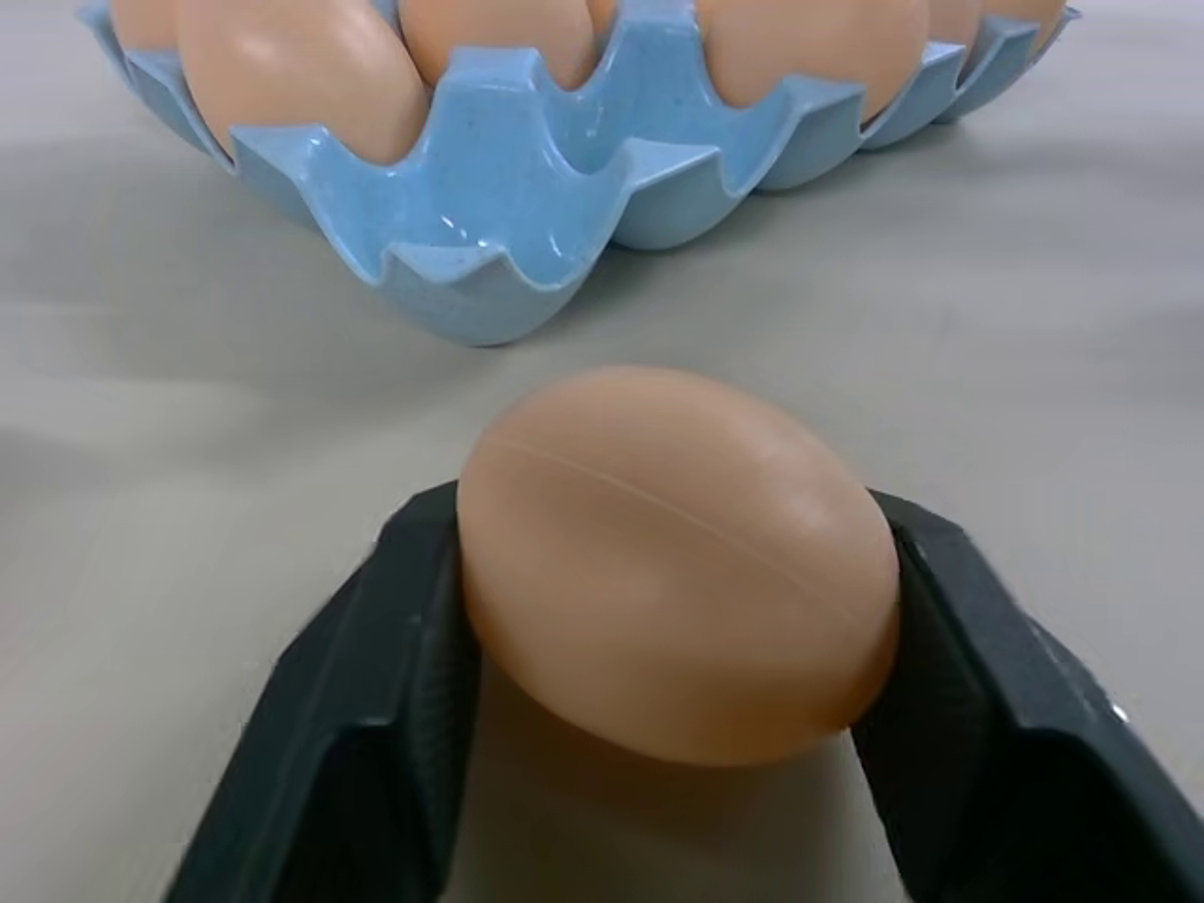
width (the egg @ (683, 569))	4.3 centimeters
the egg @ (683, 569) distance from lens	6.8 centimeters
